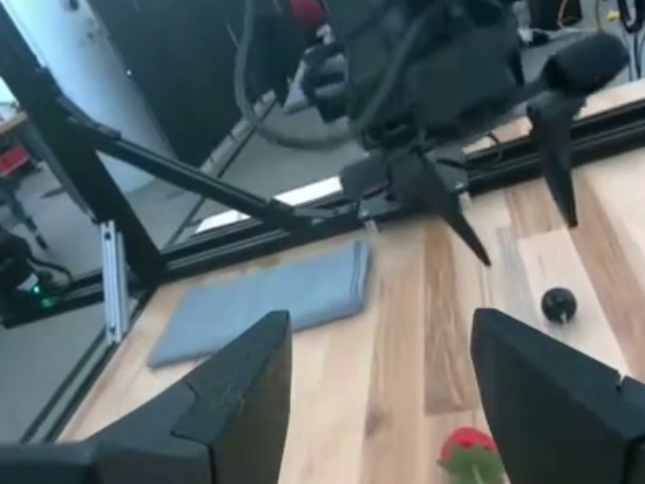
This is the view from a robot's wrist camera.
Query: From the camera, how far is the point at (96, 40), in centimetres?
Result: 381.4 centimetres
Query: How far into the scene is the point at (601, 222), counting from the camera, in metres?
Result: 0.460 metres
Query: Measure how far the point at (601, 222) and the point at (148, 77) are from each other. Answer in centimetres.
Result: 365.9 centimetres
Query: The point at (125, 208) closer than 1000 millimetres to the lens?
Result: Yep
